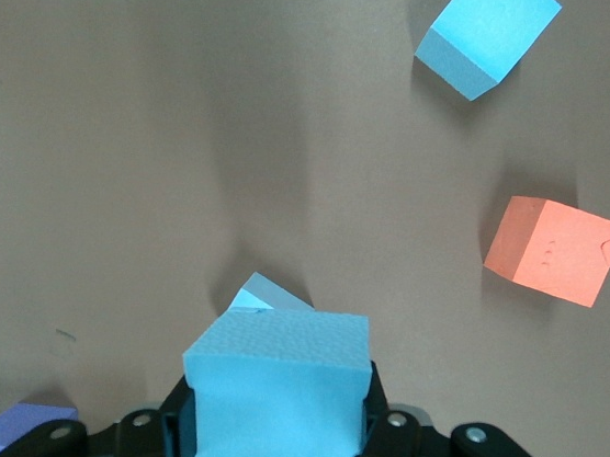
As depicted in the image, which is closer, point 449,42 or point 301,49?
point 449,42

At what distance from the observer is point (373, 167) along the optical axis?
13.82 inches

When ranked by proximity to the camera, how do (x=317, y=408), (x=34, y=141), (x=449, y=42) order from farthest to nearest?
(x=34, y=141) → (x=449, y=42) → (x=317, y=408)

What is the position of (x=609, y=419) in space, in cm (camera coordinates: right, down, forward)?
(26.5, 16.6, 36.0)

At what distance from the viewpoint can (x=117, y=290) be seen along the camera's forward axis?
1.230 feet

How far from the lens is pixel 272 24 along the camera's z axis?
1.130 ft

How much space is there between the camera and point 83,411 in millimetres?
389

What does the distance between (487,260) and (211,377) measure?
0.28 metres

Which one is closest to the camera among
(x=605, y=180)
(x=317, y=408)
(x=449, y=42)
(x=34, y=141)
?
(x=317, y=408)

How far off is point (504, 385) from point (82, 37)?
1.518ft

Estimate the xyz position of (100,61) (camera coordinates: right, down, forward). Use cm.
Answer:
(-17.0, -13.8, 35.6)

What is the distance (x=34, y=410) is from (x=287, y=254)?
274 mm

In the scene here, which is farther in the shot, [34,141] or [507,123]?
[34,141]

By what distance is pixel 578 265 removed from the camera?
0.29 metres

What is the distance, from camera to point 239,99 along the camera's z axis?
0.35 m

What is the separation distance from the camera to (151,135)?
1.178ft

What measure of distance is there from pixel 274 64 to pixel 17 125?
227 mm

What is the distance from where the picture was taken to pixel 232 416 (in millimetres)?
130

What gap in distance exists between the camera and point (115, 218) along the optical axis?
1.208ft

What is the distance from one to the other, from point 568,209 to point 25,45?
1.449 ft

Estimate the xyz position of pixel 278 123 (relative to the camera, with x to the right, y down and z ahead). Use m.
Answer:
(-0.022, -0.086, 0.352)

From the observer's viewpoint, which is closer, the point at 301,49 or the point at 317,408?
the point at 317,408

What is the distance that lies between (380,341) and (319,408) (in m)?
0.25
